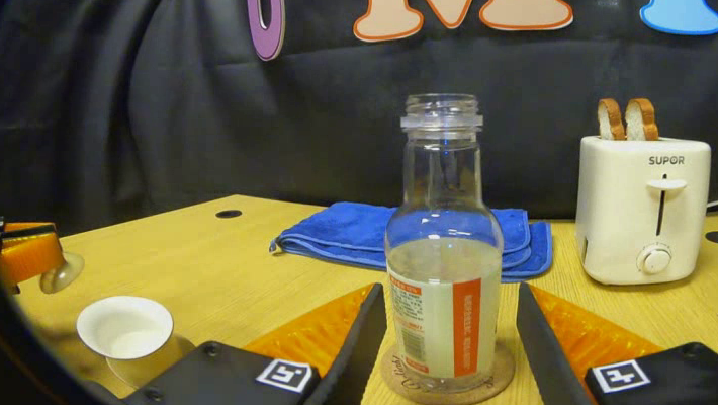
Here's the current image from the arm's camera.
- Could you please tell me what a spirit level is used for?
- A spirit level is used to check whether a surface is perfectly horizontal or vertical.
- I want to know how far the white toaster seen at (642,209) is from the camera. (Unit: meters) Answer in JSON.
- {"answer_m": 0.212}
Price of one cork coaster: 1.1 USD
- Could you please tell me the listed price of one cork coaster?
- 1.1 USD
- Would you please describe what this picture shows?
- A gripper with orange and black fingers is positioned around a clear open bottle, with a small white cup, a blue cloth and a toaster holding bread nearby.
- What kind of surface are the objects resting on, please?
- They are resting on a light, yellowish wood-grain table.
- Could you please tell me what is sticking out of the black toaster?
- The toaster is actually white, and two slices of bread are sticking out of it.
